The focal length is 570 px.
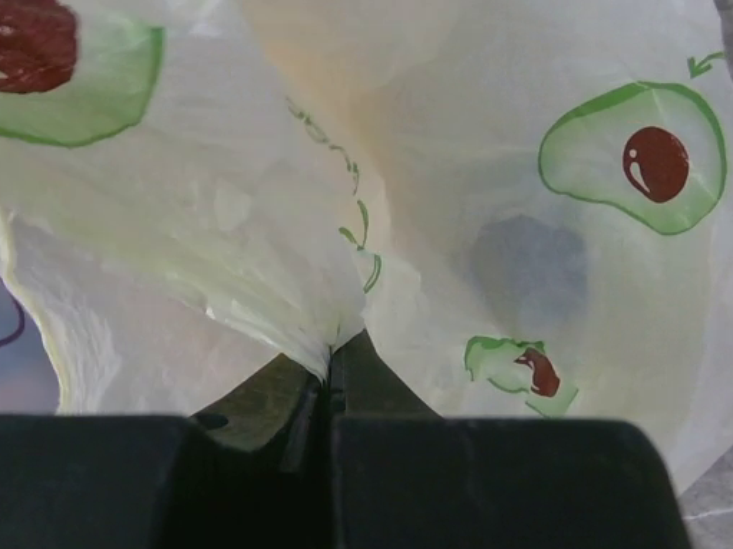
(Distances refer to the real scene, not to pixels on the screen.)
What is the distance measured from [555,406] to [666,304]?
0.206 ft

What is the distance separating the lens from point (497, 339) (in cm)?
25.4

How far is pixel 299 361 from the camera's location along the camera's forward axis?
0.339ft

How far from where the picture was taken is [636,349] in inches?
9.39

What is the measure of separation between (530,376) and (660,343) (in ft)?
0.179

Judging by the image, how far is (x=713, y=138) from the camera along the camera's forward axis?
0.678 feet

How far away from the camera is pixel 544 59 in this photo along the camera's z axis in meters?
0.223

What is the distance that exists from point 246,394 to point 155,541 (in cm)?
5.7

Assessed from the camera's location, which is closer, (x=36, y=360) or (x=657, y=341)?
(x=657, y=341)

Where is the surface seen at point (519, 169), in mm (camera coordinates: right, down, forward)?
(66, -45, 241)

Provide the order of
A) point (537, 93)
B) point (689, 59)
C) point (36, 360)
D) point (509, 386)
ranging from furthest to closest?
point (36, 360), point (509, 386), point (537, 93), point (689, 59)

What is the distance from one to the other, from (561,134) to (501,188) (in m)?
0.033

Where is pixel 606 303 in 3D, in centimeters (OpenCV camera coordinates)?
(10.3, 1.2, 24.4)

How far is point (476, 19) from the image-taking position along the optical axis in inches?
8.89

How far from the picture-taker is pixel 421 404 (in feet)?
0.271

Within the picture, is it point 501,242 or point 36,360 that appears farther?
point 36,360

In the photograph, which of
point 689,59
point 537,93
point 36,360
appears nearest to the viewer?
point 689,59

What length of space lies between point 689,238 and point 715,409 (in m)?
0.071

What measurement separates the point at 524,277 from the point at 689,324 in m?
0.067

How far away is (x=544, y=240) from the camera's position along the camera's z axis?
0.817 feet

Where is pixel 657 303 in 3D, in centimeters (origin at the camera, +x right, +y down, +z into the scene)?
(11.9, 1.2, 23.2)

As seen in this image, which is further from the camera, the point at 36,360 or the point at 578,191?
the point at 36,360

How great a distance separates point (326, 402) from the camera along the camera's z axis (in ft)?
0.289
